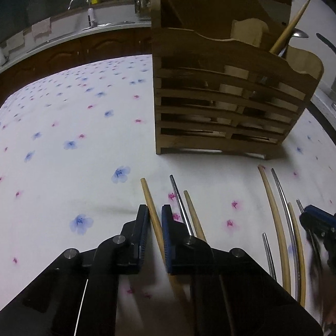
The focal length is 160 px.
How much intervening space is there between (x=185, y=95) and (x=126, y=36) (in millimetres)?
1070

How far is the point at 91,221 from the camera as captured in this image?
114mm

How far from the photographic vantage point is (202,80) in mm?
95

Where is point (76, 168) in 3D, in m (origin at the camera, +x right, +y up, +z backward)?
(-0.091, 0.000, -0.140)

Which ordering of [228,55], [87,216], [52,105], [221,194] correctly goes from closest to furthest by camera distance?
[228,55], [87,216], [221,194], [52,105]

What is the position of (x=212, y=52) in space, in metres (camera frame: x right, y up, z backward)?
(0.030, 0.071, -0.077)

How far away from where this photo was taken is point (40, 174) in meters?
0.131

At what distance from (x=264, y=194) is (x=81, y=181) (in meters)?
0.180

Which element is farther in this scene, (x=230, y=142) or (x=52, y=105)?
(x=52, y=105)

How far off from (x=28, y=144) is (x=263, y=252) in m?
0.297

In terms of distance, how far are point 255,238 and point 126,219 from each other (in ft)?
0.371

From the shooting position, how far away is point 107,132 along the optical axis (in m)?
0.170

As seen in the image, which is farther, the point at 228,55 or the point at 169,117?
the point at 169,117

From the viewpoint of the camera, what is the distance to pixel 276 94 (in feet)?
0.321

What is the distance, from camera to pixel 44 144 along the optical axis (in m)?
0.155

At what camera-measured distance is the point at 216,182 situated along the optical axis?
145 millimetres

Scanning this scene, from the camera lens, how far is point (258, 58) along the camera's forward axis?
74mm
